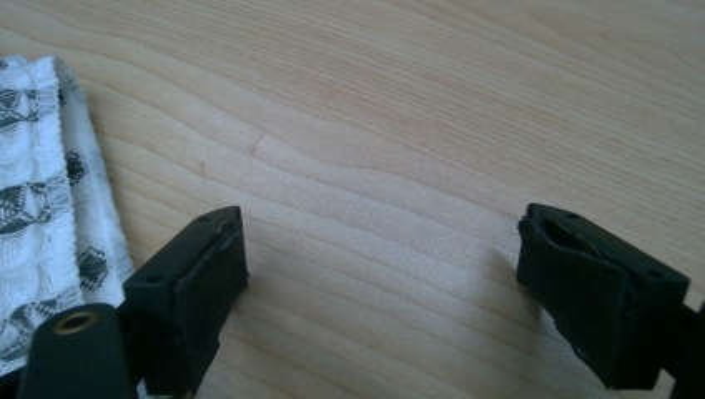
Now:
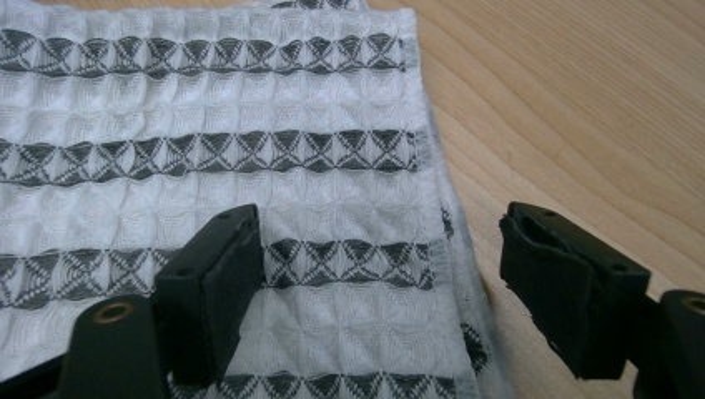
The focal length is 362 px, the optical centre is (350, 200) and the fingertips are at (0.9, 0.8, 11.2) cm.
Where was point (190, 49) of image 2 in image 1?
out of view
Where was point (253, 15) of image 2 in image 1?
out of view
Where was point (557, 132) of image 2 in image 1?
[254, 125]
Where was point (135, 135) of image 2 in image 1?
out of view
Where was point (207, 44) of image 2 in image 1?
out of view
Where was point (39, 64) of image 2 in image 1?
out of view
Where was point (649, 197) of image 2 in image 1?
[354, 158]
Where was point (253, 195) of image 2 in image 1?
out of view
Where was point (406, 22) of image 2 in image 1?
[41, 71]
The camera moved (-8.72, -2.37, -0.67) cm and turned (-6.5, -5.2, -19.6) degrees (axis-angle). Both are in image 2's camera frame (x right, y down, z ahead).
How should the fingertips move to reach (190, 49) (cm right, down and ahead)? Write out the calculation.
In image 1: out of view, so can't triangulate
Depth ≈ 12.8 cm
Right of the camera = (x - centre x) · depth / focal length = (190 - 350) · 12.8 / 362 = -5.7 cm
Down from the camera = (y - centre y) · depth / focal length = (49 - 200) · 12.8 / 362 = -5.3 cm
From the fingertips = (right, down, depth) - fingertips = (-5.7, -5.3, 12.8) - (0.9, 0.8, 11.2) = (-6.6, -6.1, 1.6) cm
Between the fingers? no
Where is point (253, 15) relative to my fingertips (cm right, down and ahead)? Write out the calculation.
In image 1: out of view, so can't triangulate
Depth ≈ 13.2 cm
Right of the camera = (x - centre x) · depth / focal length = (253 - 350) · 13.2 / 362 = -3.5 cm
Down from the camera = (y - centre y) · depth / focal length = (15 - 200) · 13.2 / 362 = -6.7 cm
From the fingertips = (right, down, depth) - fingertips = (-3.5, -6.7, 13.2) - (0.9, 0.8, 11.2) = (-4.4, -7.5, 2.0) cm
Between the fingers? no
